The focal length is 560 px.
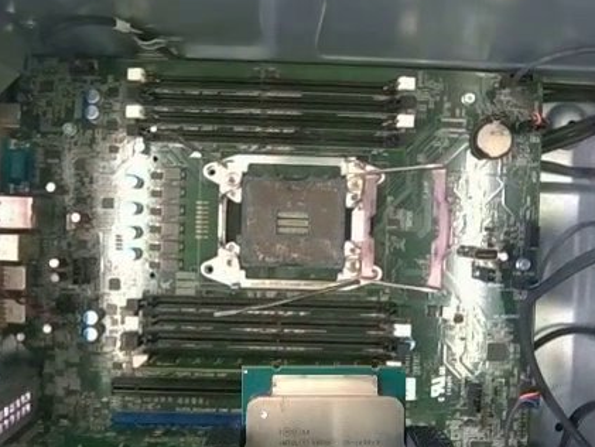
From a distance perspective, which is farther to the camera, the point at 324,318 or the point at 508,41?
the point at 324,318

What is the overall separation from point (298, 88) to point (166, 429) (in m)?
0.206

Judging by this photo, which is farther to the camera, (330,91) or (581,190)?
(581,190)

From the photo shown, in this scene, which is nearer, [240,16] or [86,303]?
[240,16]

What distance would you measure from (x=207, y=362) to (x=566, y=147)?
0.833 feet

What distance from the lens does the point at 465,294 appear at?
327mm

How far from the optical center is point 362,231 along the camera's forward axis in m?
0.317

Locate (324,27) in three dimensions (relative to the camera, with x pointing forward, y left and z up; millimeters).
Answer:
(270, -13, 94)

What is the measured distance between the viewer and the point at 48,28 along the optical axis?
27.5 centimetres

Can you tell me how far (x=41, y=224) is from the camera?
312 mm

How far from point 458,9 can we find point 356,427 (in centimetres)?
18.3

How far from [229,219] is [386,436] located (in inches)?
7.66

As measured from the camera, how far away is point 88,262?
1.047 ft

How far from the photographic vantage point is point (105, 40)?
295 millimetres

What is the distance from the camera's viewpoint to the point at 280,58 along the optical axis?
32.0 cm

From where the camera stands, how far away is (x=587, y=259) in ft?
0.892

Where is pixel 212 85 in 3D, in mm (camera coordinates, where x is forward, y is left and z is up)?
(321, 49, 79)

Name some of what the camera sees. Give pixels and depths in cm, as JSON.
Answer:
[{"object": "motherboard", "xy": [479, 306], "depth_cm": 32.7}, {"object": "empty socket", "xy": [289, 222], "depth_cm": 32.1}]
